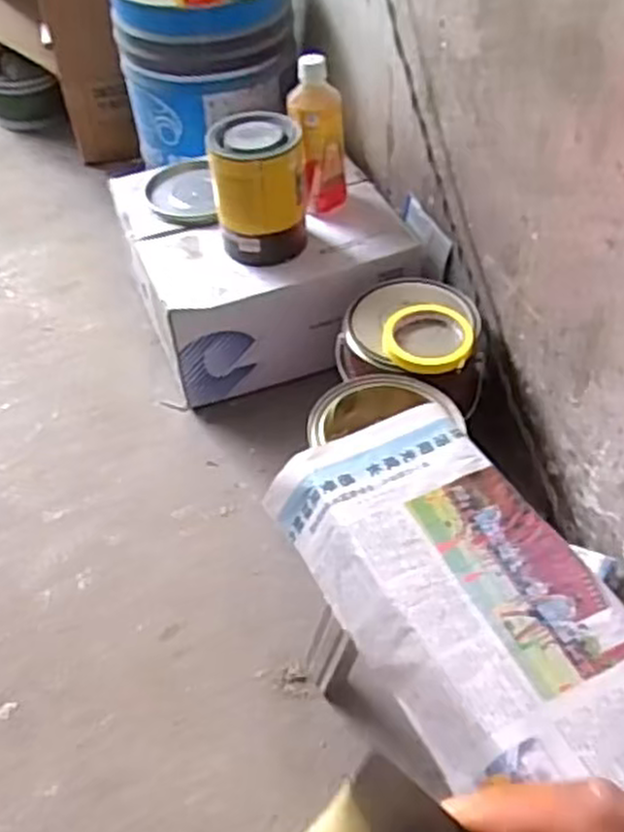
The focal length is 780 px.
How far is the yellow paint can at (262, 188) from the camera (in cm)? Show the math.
Edge pixels: (249, 112), (273, 265)
True size ≈ 18.8 cm
Size in the image = √((273 - 249)² + (265 - 112)²) = 155 px
Distance from the camera = focal length · true size / size in the image = 780 · 18.8 / 155 = 94.6 cm
